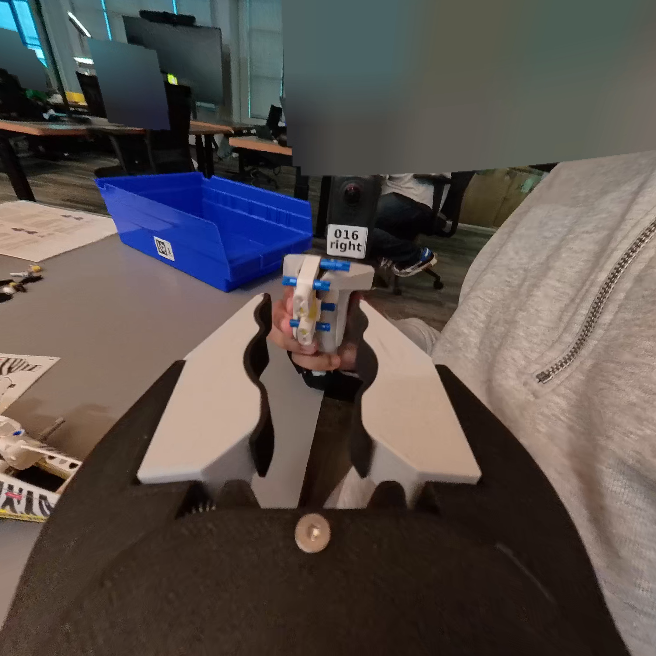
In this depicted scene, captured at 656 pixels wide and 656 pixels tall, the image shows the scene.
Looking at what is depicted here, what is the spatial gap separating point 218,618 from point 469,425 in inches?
2.47

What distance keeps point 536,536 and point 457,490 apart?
14 mm

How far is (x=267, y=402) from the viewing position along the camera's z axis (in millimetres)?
79

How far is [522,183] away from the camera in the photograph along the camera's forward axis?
3836 mm

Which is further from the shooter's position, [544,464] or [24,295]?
[24,295]

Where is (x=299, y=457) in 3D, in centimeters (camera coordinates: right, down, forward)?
(-2.4, 10.5, 24.0)

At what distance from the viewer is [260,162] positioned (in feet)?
5.57

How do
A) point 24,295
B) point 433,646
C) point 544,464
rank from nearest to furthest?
point 433,646
point 544,464
point 24,295

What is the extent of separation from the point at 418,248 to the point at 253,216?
1547 millimetres

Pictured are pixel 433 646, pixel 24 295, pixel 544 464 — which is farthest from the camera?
pixel 24 295

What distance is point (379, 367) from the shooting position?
9.3cm

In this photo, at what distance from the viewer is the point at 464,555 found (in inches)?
1.89

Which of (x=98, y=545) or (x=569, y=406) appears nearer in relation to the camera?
(x=98, y=545)

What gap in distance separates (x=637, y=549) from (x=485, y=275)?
0.20m

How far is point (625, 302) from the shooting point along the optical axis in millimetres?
137

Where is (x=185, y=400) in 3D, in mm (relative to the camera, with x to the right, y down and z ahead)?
(-39, 19, 78)

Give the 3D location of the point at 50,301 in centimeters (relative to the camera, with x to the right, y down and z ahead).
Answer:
(-34.8, -3.4, 35.9)

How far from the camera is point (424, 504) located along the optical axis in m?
0.07

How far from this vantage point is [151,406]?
0.249 ft

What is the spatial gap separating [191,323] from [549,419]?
13.99 inches

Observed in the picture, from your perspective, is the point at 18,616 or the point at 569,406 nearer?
the point at 18,616

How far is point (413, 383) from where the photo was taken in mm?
86

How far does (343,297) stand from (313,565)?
6.35 inches
